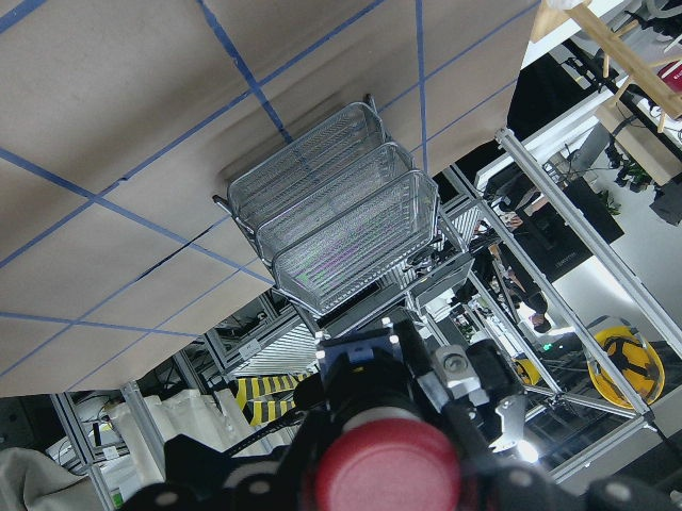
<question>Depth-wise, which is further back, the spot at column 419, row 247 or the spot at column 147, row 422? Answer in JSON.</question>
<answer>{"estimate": "spot at column 147, row 422"}</answer>
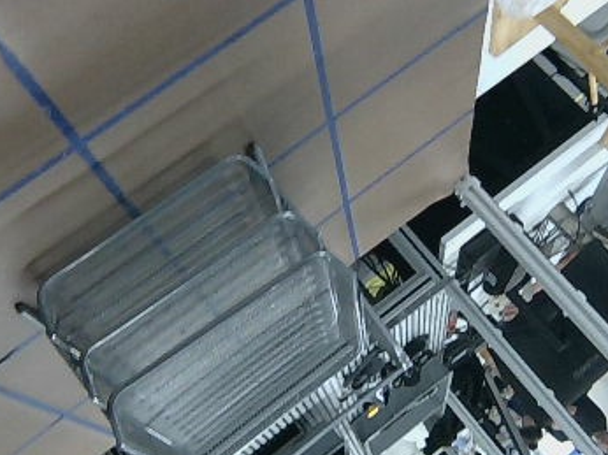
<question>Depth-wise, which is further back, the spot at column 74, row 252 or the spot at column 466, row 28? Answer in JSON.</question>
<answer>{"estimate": "spot at column 466, row 28"}</answer>
